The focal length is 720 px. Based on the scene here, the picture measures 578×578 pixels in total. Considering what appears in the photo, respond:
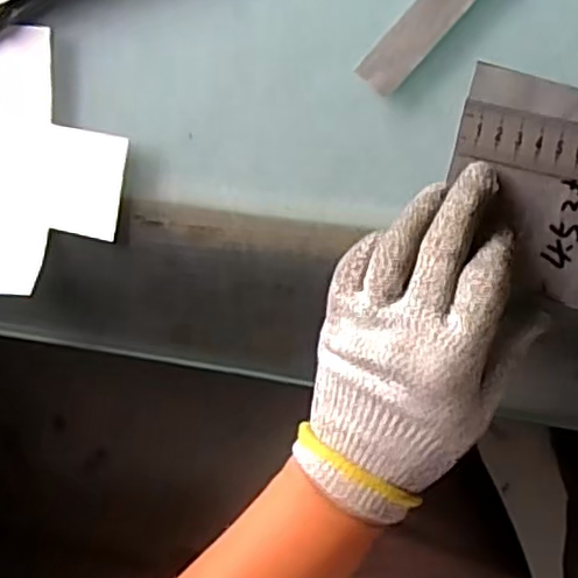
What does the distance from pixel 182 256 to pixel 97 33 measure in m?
0.126

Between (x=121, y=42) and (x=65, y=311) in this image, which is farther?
(x=65, y=311)

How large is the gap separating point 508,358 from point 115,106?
24.4 centimetres

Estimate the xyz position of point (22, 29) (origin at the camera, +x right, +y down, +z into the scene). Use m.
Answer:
(-0.139, -0.138, 0.397)

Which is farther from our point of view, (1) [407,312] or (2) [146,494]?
(2) [146,494]

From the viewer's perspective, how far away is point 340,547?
0.343 meters

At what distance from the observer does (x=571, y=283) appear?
1.133 ft

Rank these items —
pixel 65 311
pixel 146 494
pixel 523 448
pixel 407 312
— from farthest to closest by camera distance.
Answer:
pixel 146 494
pixel 523 448
pixel 65 311
pixel 407 312

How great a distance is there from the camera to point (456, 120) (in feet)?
1.134

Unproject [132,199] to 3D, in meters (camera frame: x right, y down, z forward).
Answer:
(-0.082, -0.049, 0.400)

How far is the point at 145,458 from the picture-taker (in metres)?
1.365

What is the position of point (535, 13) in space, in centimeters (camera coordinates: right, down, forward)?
(11.8, -13.3, 32.7)

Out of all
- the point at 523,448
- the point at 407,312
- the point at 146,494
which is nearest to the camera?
the point at 407,312

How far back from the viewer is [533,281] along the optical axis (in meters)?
0.349

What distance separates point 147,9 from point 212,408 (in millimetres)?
1079

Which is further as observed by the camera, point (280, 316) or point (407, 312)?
point (280, 316)

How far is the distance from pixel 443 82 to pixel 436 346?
132 millimetres

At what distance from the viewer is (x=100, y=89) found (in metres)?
0.398

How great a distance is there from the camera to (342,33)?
358 mm

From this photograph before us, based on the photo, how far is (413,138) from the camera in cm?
36.0

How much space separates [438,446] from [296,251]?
0.407 ft

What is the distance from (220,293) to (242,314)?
0.016 meters

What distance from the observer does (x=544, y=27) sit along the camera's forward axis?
0.327m
